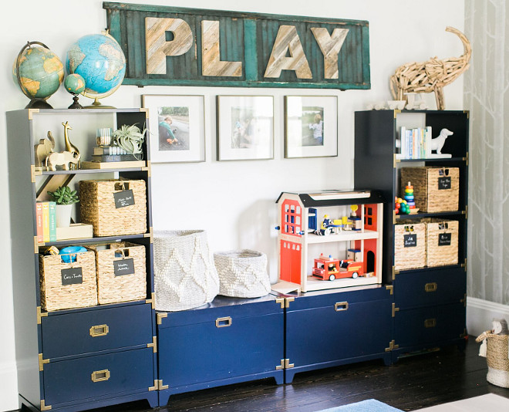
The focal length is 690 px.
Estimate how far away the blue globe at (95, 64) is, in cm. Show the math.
Opposite edges: (93, 33), (93, 108)
Actual size ~ 35.9 cm
Size in pixels = 108 - 33 = 75 px
Depth = focal length * actual size / size in pixels = 690 * 35.9 / 75 = 330.3 cm
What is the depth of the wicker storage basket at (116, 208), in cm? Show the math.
Opposite edges: (79, 208), (146, 208)
Actual size ~ 33.1 cm
Size in pixels = 146 - 79 = 67 px
Depth = focal length * actual size / size in pixels = 690 * 33.1 / 67 = 340.9 cm
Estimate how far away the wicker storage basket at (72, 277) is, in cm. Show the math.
Opposite edges: (69, 254), (69, 309)
Actual size ~ 26.2 cm
Size in pixels = 309 - 254 = 55 px
Depth = focal length * actual size / size in pixels = 690 * 26.2 / 55 = 328.7 cm
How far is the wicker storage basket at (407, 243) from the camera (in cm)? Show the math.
Opposite edges: (410, 223), (409, 269)
Actual size ~ 28.5 cm
Size in pixels = sqrt((410 - 409)**2 + (269 - 223)**2) = 46 px
Depth = focal length * actual size / size in pixels = 690 * 28.5 / 46 = 427.5 cm
